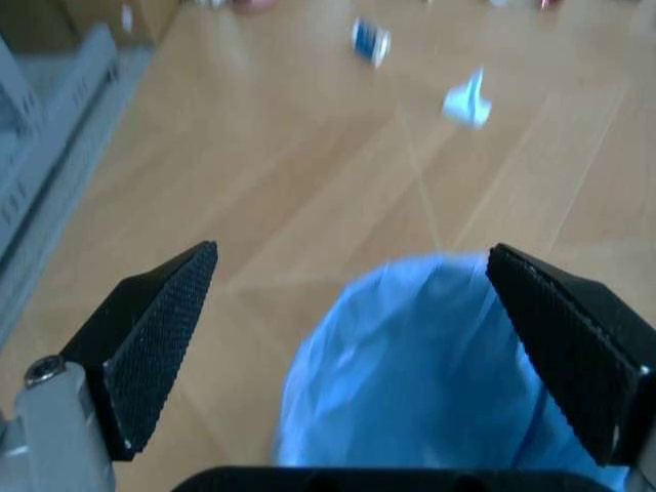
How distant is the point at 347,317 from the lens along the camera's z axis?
30.2 centimetres

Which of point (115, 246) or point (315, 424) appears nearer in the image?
point (315, 424)

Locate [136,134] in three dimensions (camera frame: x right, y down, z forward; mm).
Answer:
(-494, -222, 860)

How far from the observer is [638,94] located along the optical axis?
2.674 feet

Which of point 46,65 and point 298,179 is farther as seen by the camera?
point 46,65

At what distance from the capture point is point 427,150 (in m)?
0.75

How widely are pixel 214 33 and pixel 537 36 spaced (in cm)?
105.0

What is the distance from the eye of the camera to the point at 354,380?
0.34 metres

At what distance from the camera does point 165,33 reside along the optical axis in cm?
117.2

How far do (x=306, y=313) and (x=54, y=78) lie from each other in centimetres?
105.1

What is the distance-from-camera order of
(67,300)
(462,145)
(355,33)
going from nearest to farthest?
1. (67,300)
2. (462,145)
3. (355,33)

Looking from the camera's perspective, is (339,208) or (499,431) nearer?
(499,431)

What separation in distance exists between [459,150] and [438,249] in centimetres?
24.1

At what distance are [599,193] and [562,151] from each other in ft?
0.36

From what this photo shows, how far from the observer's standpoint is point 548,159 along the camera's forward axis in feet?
2.35

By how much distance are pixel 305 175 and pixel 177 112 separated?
1.408 ft

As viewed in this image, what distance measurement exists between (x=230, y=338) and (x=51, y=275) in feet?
1.27

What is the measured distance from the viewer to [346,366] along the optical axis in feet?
1.07

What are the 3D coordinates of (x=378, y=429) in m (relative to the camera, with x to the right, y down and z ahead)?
(0.063, 0.162, 0.390)

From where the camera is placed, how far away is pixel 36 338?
0.56 metres

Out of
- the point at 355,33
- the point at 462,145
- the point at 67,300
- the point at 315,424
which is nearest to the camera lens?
the point at 315,424

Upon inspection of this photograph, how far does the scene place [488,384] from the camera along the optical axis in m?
0.33

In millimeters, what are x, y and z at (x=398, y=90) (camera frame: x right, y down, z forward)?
(197, -317, 890)
